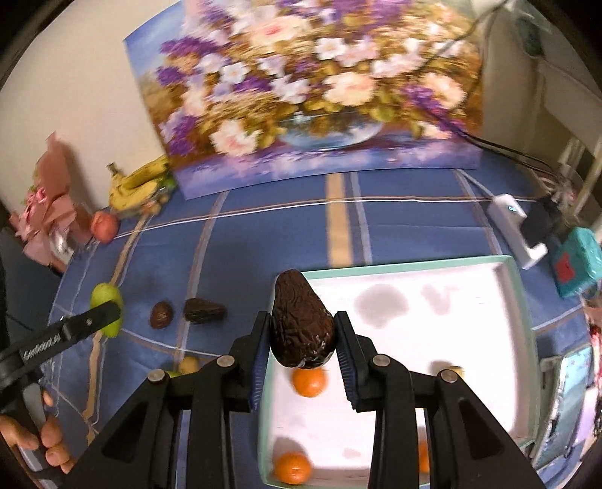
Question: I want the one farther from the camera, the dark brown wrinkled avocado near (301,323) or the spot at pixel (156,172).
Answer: In terms of distance to the camera, between the dark brown wrinkled avocado near (301,323) and the spot at pixel (156,172) the larger belongs to the spot at pixel (156,172).

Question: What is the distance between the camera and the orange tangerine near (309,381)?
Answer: Judging by eye, the orange tangerine near (309,381) is 187 mm from the camera.

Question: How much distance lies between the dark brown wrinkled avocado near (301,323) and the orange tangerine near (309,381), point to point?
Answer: A string stretched from the dark brown wrinkled avocado near (301,323) to the orange tangerine near (309,381) would measure 114 mm.

